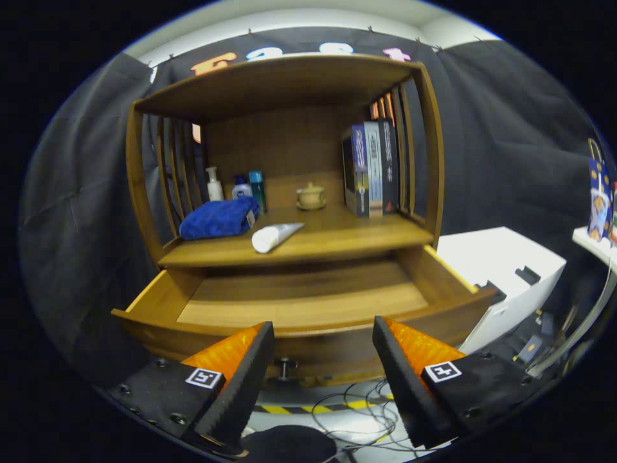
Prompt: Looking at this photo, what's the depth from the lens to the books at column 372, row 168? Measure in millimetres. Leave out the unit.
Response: 455

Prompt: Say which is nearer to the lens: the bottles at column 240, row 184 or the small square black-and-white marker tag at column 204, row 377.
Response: small square black-and-white marker tag

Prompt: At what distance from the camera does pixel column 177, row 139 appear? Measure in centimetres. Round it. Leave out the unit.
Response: 49

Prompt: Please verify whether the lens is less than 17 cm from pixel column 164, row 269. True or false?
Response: False.

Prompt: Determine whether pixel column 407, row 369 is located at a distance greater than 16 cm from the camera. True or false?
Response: False.

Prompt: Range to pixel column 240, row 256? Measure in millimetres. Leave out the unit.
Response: 366

